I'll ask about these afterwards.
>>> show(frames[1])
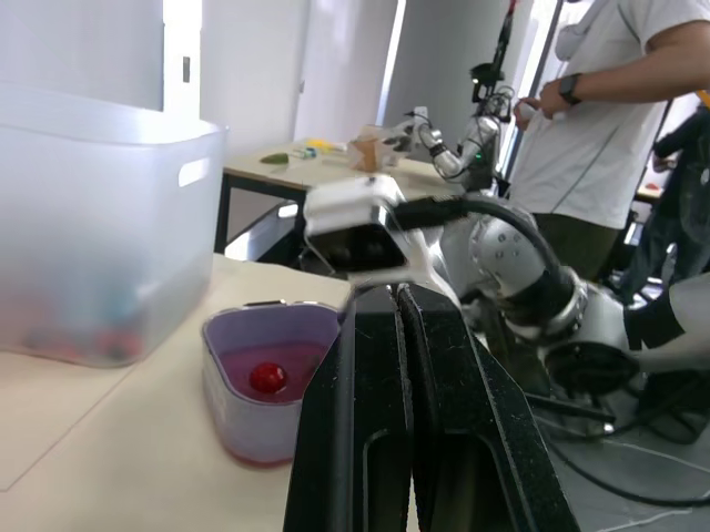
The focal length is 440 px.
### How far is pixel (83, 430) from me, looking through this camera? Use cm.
36.0

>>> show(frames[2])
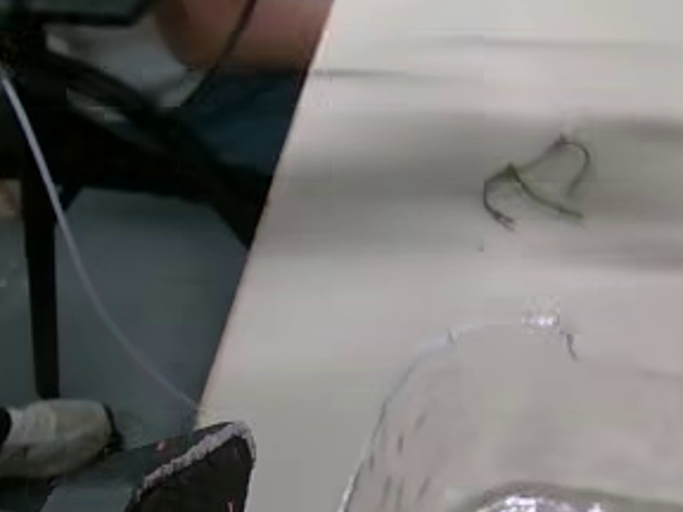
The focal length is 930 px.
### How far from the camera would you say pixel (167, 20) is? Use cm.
86.3

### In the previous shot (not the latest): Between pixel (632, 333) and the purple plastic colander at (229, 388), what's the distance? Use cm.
30.6

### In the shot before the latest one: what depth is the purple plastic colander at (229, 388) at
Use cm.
32.0

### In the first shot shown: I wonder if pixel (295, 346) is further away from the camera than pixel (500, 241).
Yes

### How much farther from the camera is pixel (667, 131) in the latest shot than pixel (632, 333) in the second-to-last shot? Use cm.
13.8

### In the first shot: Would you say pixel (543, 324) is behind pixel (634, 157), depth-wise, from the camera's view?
No

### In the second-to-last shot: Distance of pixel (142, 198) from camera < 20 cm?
No

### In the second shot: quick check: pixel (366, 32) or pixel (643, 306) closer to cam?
pixel (643, 306)

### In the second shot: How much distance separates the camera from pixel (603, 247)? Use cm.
41.2

